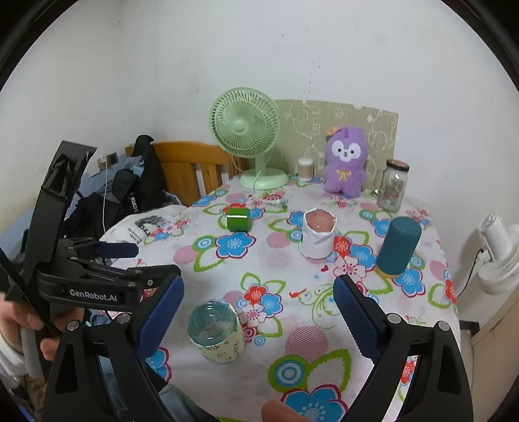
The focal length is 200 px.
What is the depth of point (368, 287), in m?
0.294
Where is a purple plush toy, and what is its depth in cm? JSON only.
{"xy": [346, 148], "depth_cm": 53.0}
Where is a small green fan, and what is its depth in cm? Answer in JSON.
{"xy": [246, 122], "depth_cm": 49.1}
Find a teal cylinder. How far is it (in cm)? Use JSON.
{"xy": [404, 232], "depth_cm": 25.2}
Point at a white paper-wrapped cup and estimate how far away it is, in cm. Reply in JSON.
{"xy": [316, 245], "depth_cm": 34.2}
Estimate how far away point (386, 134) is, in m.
0.500
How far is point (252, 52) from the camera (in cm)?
53.3
